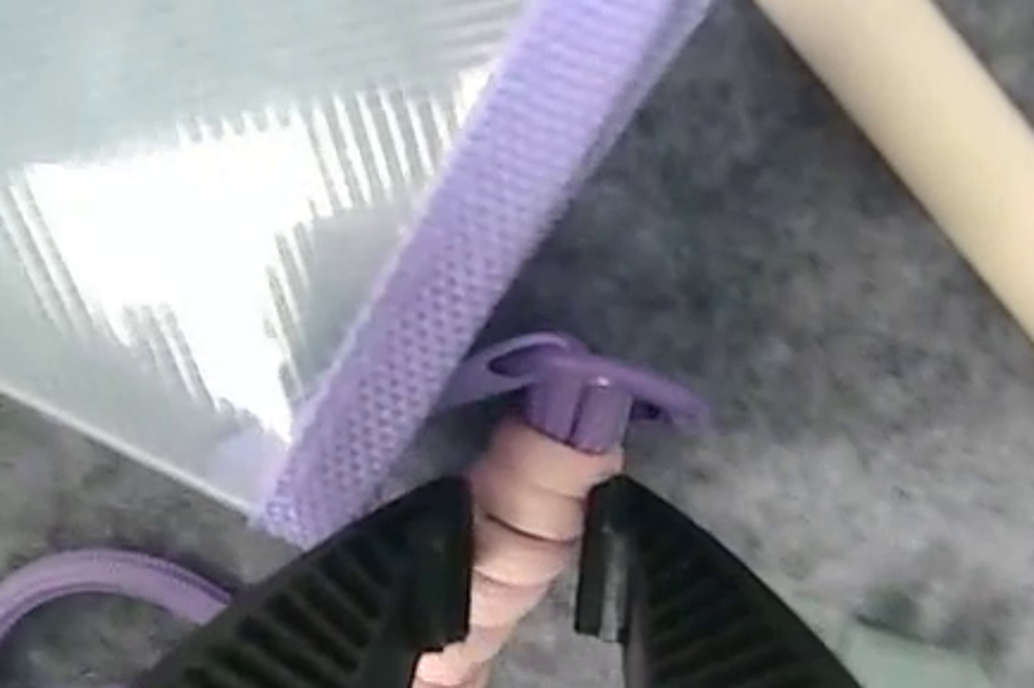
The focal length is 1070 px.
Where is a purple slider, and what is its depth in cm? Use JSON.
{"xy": [580, 398], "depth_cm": 11.9}
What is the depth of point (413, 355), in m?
0.116
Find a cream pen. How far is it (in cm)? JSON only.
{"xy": [973, 172], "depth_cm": 10.8}
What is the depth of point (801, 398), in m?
0.124
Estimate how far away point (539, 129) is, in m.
0.108
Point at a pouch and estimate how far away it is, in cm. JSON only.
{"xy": [115, 53], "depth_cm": 11.9}
